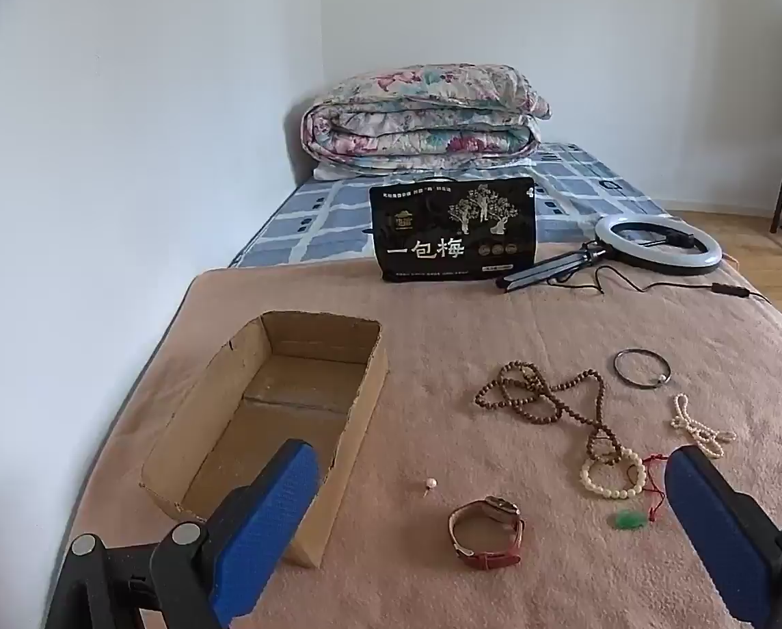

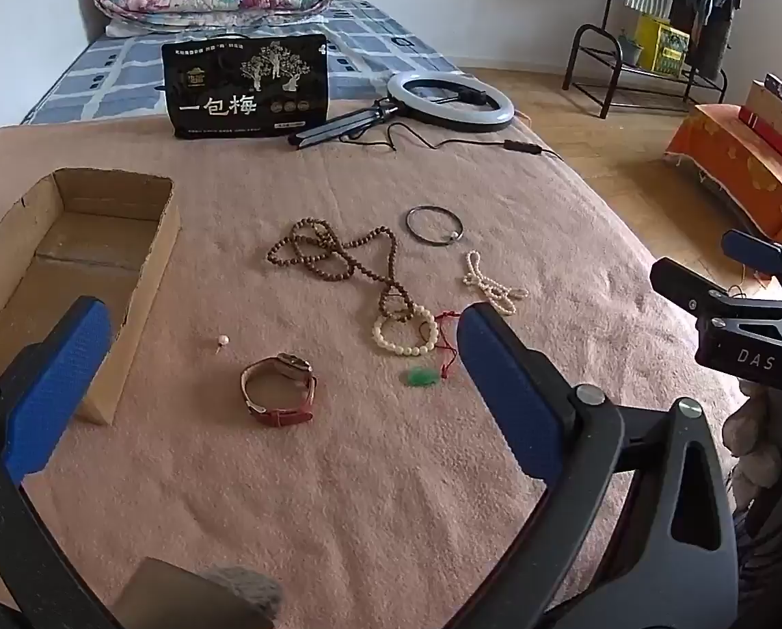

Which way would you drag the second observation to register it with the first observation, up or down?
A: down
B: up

A

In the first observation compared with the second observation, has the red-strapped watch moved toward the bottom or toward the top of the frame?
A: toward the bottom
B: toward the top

A

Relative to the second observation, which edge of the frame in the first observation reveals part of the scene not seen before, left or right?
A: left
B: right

A

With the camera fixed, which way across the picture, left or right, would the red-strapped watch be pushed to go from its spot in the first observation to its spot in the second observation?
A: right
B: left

B

